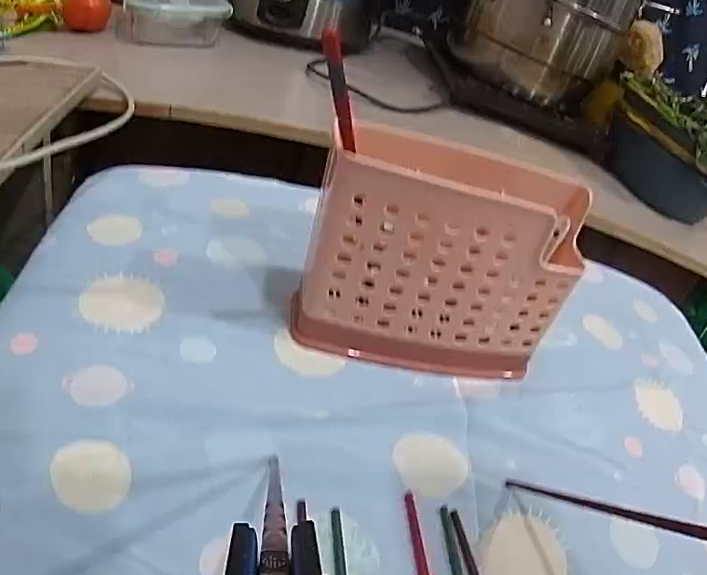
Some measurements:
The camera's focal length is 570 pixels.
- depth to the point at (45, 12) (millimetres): 701
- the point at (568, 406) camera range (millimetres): 420
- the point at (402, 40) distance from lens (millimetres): 1112
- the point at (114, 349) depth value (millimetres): 345
